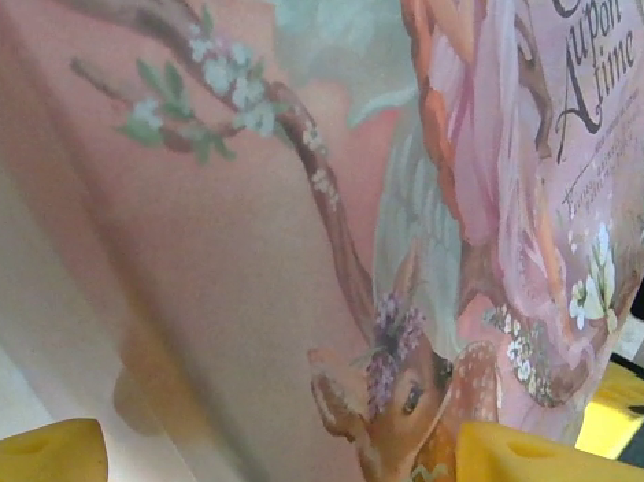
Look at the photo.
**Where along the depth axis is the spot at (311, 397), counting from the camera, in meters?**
0.068 meters.

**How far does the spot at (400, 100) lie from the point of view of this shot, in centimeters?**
8.0 centimeters.

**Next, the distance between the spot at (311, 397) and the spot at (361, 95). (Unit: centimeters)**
4.0 centimeters.

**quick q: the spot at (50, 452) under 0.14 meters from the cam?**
Yes.

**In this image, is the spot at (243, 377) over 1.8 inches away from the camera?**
Yes.

